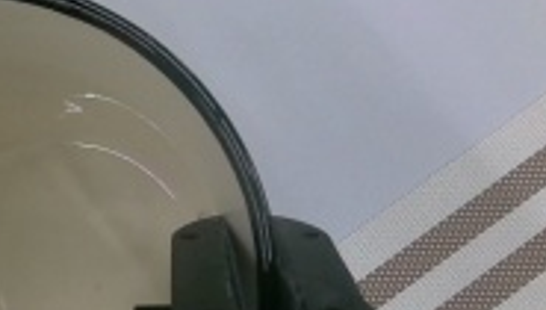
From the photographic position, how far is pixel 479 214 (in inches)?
9.27

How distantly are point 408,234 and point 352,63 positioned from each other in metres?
0.066

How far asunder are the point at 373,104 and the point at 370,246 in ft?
0.171

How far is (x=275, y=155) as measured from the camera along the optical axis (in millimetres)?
236

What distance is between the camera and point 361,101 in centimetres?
24.4

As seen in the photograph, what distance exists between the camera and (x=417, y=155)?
240mm

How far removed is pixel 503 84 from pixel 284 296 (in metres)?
0.189

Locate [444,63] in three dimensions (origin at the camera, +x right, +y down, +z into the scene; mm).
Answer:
(61, -33, 251)

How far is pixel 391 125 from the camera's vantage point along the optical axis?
0.795 feet

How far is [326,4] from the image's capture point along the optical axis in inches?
9.99

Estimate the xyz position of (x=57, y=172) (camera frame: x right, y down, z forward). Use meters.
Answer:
(-0.050, 0.004, 0.144)

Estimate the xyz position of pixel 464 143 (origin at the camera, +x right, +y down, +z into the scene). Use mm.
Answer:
(68, -3, 243)

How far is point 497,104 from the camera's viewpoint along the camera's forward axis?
0.248 metres

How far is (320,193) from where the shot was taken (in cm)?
23.3

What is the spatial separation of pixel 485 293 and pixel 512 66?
8.4 centimetres

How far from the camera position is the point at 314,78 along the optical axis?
245 millimetres
